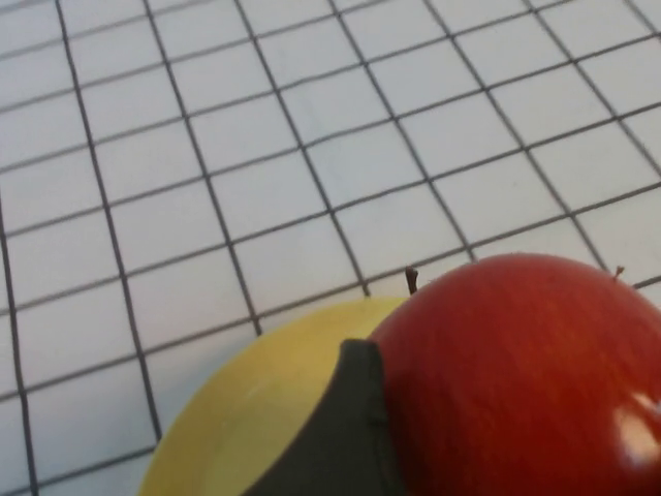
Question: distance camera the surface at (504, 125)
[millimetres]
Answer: Estimated at 294 millimetres.

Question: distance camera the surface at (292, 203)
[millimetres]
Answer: Estimated at 288 millimetres.

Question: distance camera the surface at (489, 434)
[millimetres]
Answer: Estimated at 87 millimetres.

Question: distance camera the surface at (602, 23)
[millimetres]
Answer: Estimated at 317 millimetres.

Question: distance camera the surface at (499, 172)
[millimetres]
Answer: Estimated at 283 millimetres.

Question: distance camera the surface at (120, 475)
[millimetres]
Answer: Estimated at 236 millimetres.

